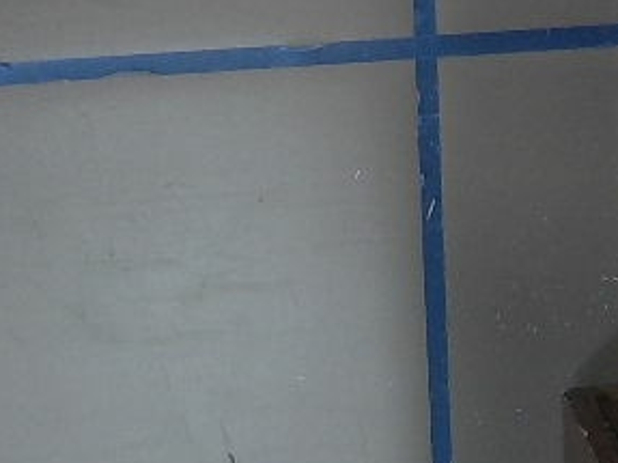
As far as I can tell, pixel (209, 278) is 47.3 cm from the camera.
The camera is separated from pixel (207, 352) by 48.1 cm.
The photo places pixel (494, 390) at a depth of 47.5 cm.
